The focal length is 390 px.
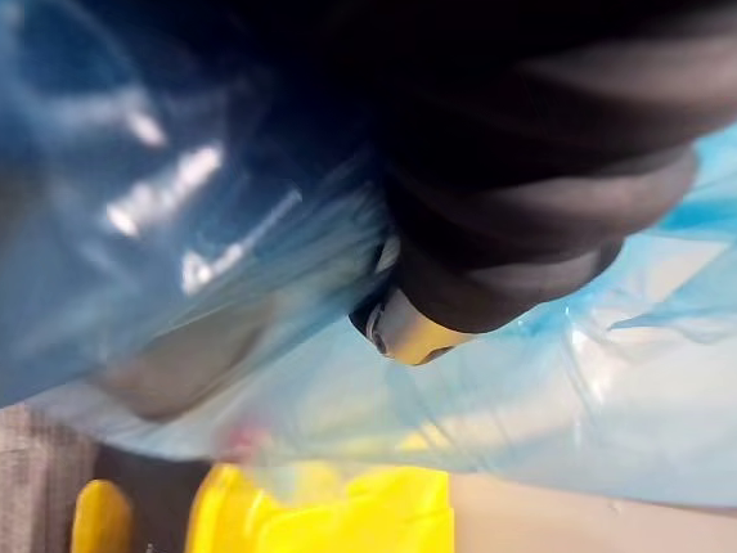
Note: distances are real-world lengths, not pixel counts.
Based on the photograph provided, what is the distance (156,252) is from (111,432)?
95mm

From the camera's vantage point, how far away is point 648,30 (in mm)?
43

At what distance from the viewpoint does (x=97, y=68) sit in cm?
6.5

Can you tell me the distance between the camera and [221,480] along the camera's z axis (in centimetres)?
23.0

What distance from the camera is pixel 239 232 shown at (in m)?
0.080

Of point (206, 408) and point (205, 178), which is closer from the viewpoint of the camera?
point (205, 178)

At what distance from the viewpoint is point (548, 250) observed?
2.52 inches

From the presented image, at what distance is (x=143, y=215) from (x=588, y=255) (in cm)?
8.4

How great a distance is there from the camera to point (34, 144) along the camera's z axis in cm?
6.4

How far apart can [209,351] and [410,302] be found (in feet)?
0.196

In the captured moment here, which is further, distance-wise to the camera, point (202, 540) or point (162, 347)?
point (202, 540)

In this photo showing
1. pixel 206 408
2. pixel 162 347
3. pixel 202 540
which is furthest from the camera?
pixel 202 540

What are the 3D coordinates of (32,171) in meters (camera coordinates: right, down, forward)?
(-0.056, -0.017, 0.065)

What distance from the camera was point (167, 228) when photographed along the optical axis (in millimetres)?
75

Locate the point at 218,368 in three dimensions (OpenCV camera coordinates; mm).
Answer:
(-46, 28, 117)

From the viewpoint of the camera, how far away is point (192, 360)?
109 mm

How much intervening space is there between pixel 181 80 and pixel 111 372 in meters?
0.076

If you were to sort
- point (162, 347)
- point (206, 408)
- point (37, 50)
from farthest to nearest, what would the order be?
1. point (206, 408)
2. point (162, 347)
3. point (37, 50)

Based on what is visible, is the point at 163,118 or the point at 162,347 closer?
the point at 163,118

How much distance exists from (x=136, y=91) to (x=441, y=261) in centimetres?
6.1

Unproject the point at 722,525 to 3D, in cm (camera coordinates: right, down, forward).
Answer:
(26.5, 18.6, 28.1)

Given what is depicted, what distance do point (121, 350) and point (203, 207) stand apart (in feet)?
0.149

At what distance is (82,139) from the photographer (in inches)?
2.63
